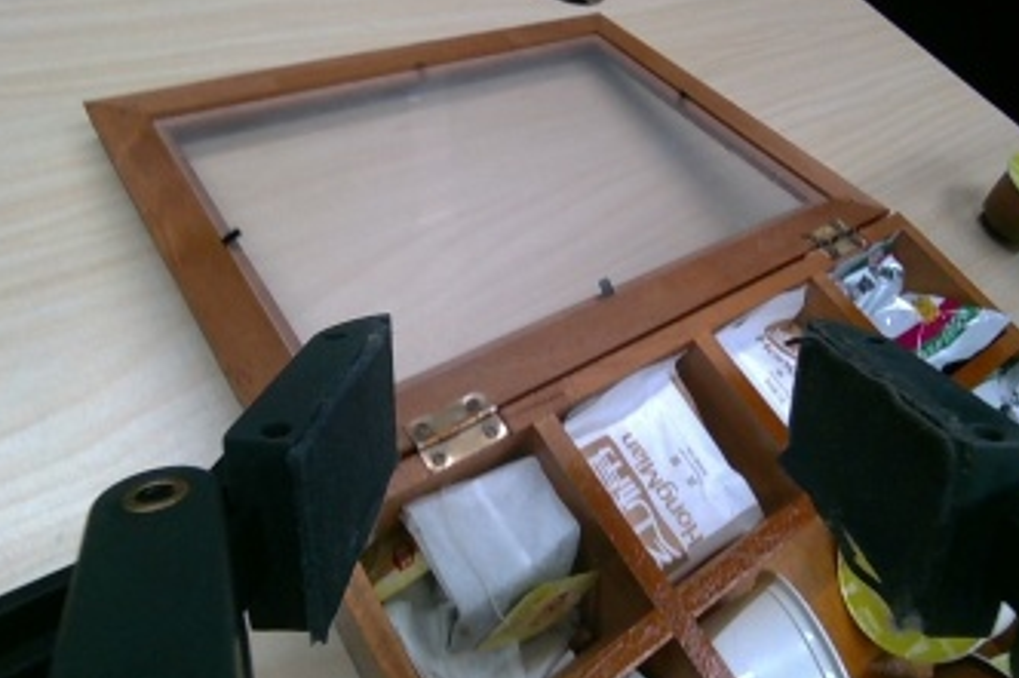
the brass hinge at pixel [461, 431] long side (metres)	0.023
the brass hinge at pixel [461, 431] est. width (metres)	0.014
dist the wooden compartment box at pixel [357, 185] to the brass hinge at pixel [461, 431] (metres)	0.145
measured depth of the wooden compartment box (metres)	0.277
